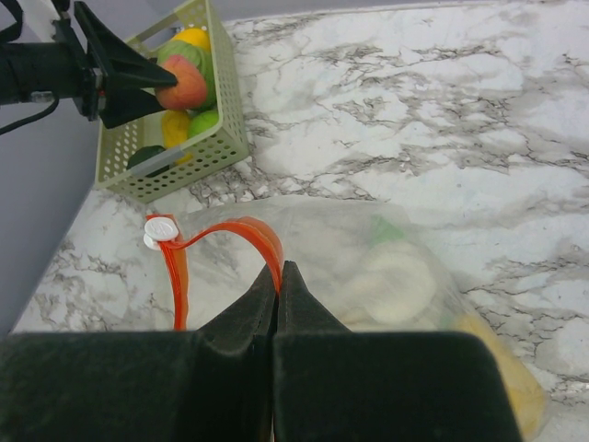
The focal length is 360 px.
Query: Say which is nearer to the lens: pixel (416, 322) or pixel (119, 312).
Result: That would be pixel (416, 322).
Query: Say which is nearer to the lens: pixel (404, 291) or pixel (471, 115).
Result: That would be pixel (404, 291).
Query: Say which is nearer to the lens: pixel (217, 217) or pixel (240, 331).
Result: That would be pixel (240, 331).
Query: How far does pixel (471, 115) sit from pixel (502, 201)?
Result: I get 10.8 centimetres.
